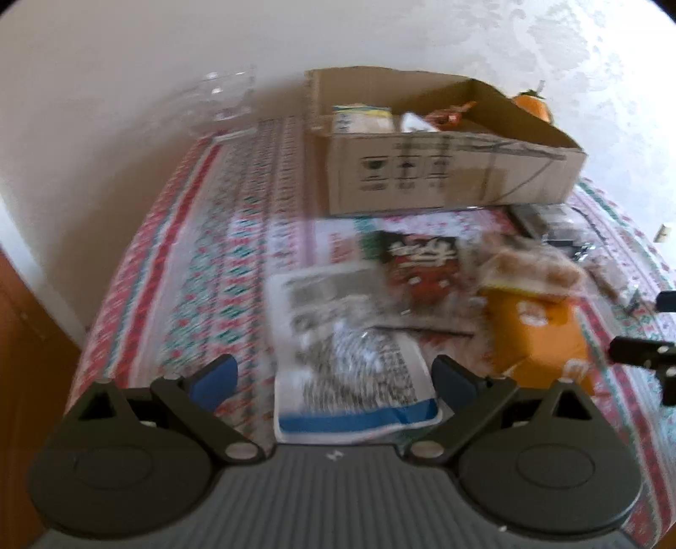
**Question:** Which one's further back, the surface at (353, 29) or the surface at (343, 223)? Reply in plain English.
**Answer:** The surface at (353, 29) sits farther back.

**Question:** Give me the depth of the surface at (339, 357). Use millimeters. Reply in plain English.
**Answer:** The surface at (339, 357) sits about 162 millimetres away.

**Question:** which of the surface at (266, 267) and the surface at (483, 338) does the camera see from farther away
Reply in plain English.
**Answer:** The surface at (266, 267), by depth.

